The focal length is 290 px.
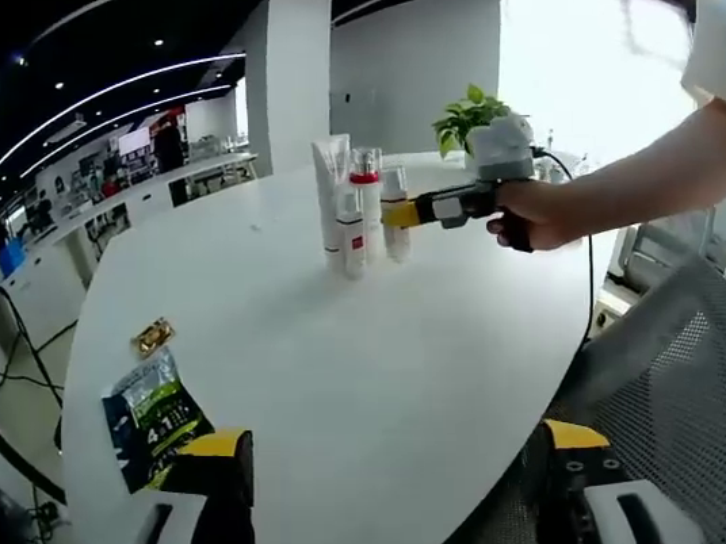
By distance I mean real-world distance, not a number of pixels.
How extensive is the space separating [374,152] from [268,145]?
2.512 meters

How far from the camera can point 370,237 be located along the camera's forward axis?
1.306 ft

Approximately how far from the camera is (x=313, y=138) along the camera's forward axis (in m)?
2.710

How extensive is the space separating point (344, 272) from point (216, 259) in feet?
0.812

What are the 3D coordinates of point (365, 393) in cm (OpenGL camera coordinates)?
(0.0, -10.1, -22.5)

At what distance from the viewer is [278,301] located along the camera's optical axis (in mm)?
344

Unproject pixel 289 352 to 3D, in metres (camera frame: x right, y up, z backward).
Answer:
(-0.074, -0.078, -0.269)

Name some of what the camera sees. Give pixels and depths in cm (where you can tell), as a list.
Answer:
- green sachet (151, 412)
- potted plant (470, 110): 95.5 cm

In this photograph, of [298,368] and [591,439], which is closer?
[591,439]

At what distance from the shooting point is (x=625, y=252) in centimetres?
94.0

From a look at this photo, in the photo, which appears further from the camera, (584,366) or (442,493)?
(584,366)

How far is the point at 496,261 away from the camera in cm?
41.2

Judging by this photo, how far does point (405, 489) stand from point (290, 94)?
2.973 m

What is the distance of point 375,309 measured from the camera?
32.3cm

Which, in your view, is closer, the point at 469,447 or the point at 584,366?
the point at 469,447

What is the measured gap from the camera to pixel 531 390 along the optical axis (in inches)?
8.24

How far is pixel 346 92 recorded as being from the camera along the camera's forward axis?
3.068m

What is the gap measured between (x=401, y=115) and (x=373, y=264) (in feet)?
9.383
